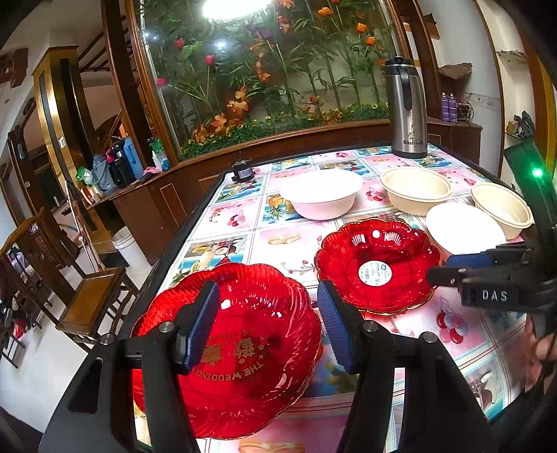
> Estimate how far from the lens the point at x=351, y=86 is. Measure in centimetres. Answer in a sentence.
The point at x=351, y=86 sits 114.1 cm from the camera.
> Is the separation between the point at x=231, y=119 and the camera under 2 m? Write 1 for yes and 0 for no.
1
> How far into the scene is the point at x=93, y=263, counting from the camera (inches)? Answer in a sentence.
In this image, the depth of the point at x=93, y=263 is roughly 68.0 in.
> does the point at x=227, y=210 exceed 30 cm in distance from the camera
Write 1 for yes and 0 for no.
1
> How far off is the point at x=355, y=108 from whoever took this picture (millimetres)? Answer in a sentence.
Along the camera's viewing axis, the point at x=355, y=108 is 1204 mm out.
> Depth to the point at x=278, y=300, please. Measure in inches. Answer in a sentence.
The range from the camera to the point at x=278, y=300 is 8.5 in.
